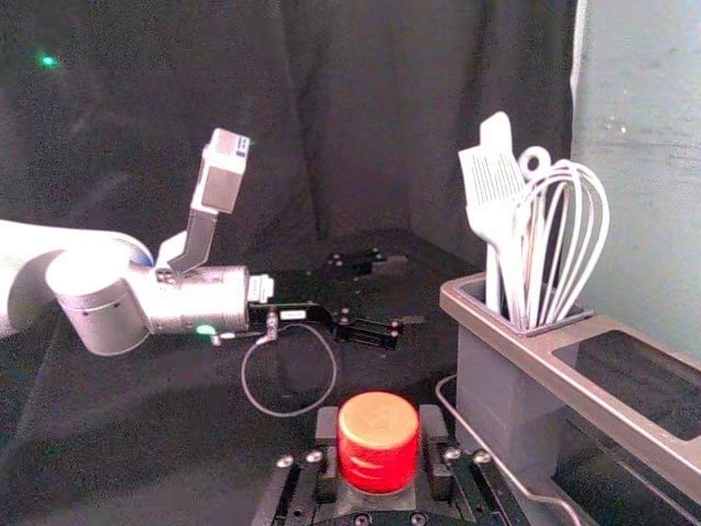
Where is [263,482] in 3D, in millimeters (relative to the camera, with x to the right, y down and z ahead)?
(-68, 171, 336)

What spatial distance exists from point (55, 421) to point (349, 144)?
1.937 ft

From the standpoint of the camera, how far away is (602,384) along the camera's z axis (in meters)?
0.18

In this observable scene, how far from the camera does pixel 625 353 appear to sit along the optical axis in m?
0.20

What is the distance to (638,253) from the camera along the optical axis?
2.436 ft

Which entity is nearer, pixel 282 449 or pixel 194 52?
pixel 282 449

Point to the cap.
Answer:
[378, 425]

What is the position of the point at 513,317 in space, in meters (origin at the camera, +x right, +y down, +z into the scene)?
(0.092, 0.030, 0.241)

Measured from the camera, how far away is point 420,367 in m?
0.46

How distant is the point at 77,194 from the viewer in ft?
2.27

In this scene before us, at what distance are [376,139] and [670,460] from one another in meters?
0.70

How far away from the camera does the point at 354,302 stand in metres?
0.37

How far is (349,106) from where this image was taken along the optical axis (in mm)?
749

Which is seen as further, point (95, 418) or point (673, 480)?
point (95, 418)

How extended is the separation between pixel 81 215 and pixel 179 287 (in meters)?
0.49

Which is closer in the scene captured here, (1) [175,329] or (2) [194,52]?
(1) [175,329]

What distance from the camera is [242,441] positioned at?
376mm

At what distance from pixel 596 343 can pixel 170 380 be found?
1.344 ft
